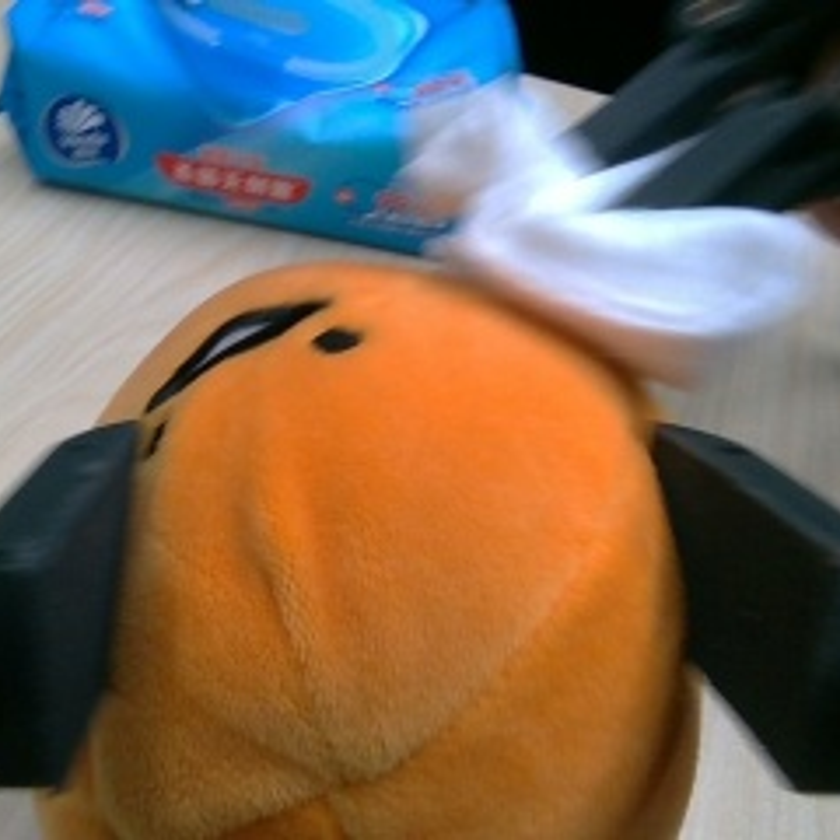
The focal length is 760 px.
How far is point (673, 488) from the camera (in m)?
0.087
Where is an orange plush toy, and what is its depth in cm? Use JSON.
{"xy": [400, 670], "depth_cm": 7.0}
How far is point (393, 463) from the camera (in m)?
0.077
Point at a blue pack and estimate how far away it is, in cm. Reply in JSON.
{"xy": [208, 106], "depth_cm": 27.5}
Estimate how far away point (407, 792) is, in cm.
6.9
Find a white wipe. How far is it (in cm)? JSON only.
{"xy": [666, 285], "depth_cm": 9.8}
